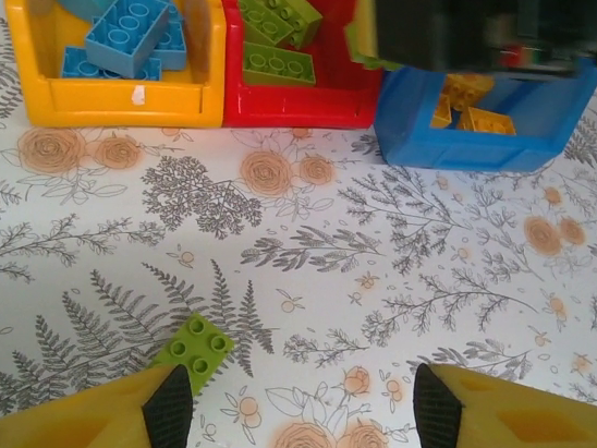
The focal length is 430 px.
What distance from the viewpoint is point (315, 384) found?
265 millimetres

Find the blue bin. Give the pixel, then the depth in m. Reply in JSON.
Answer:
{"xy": [465, 147], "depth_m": 0.333}

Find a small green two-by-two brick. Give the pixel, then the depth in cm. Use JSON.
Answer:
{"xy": [195, 349], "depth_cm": 24.2}

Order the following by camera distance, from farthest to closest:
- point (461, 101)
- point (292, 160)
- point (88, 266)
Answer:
point (461, 101) → point (292, 160) → point (88, 266)

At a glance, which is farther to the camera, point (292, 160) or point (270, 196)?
point (292, 160)

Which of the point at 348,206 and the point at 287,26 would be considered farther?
the point at 287,26

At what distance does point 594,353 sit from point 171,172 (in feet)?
1.197

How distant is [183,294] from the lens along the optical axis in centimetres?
26.4

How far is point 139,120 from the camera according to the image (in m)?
0.278

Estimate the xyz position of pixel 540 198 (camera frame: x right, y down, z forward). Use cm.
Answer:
(23.5, -2.4, 41.1)

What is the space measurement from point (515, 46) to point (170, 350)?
0.703ft

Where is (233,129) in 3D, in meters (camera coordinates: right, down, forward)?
(-0.051, -0.074, 0.333)

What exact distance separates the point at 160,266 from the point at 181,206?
4.6 centimetres

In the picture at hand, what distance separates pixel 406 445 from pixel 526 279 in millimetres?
181

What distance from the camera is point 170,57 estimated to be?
12.51 inches

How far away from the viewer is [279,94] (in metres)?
0.304

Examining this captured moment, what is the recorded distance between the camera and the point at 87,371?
0.229 metres

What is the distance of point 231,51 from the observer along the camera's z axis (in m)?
0.278

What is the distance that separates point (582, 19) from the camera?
139mm
